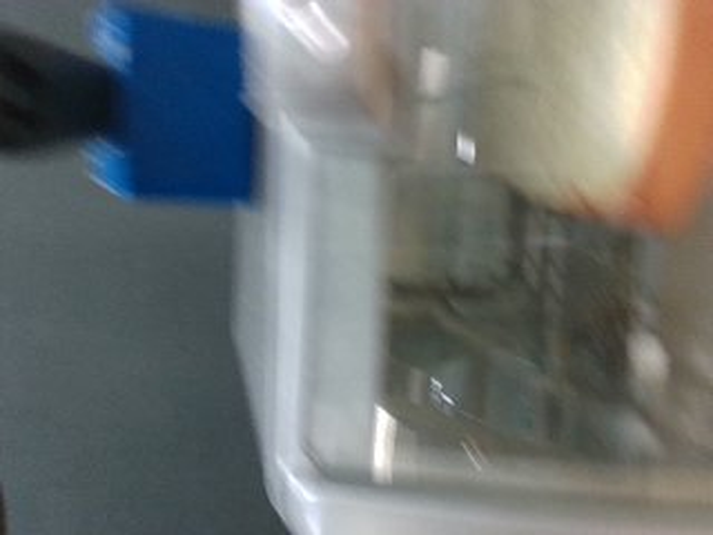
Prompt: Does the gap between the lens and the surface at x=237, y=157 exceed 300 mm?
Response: nope

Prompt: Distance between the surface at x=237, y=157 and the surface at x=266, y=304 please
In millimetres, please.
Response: Approximately 44 mm.

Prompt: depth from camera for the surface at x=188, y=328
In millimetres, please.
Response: 566 mm from the camera.

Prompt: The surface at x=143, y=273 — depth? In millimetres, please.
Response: 542 mm or so.

